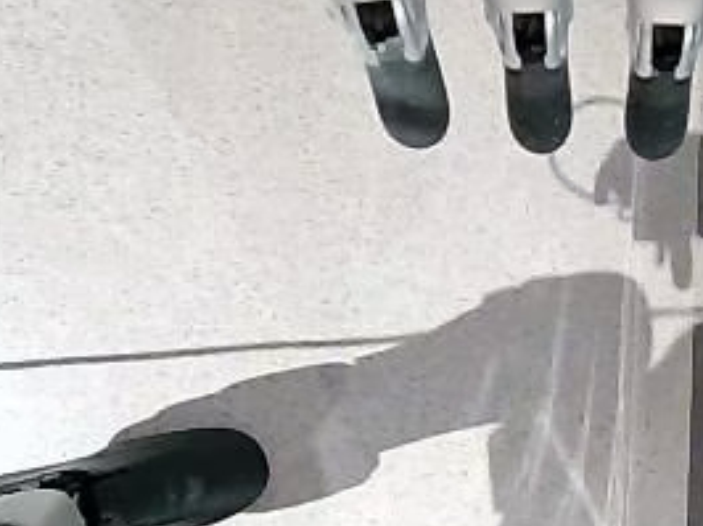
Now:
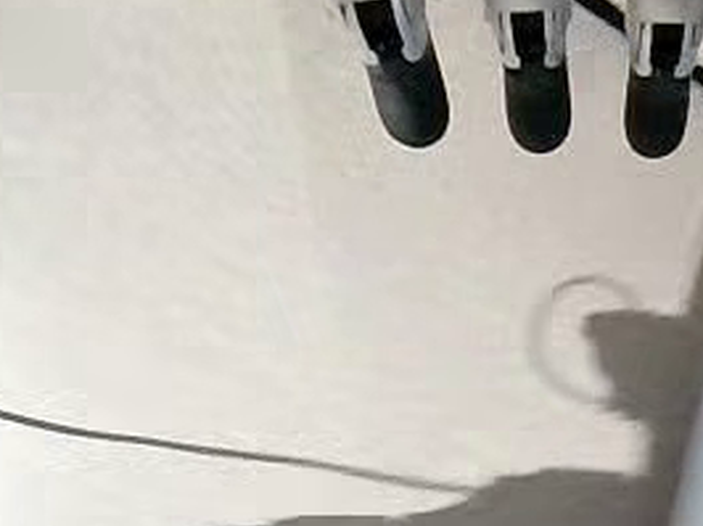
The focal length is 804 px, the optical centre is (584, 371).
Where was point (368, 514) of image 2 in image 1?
[329, 363]
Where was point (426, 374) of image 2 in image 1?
[330, 211]
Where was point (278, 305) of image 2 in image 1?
[150, 180]
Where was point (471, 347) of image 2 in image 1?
[368, 171]
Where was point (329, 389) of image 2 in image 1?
[235, 253]
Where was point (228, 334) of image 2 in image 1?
[110, 224]
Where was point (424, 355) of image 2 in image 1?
[321, 192]
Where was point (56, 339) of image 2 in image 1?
out of view
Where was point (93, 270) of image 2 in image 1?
out of view
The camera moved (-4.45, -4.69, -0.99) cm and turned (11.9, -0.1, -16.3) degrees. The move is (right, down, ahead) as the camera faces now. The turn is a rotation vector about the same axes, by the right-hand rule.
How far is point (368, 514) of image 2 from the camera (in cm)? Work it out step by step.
In image 1: (329, 363)
Lens distortion: small
With the camera's turn undone = (329, 363) rotated by (-11.9, 0.1, 16.3) degrees = (317, 457)
Parallax in y = 457 − 514 = -57 px
Pixels from centre = 457 − 371 = 86 px
Depth = (focal length × move down − pixels from centre × move ahead) / parallax = (804 × (-4.69) − 86 × (-0.99)) / (-57) = (-3770.76 − (-85.14)) / (-57) = -3685.62 / (-57) = 64.7 cm
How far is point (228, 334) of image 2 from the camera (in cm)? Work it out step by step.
In image 1: (110, 224)
Lens distortion: too large to triangulate
Estimated depth ≈ 62.7 cm
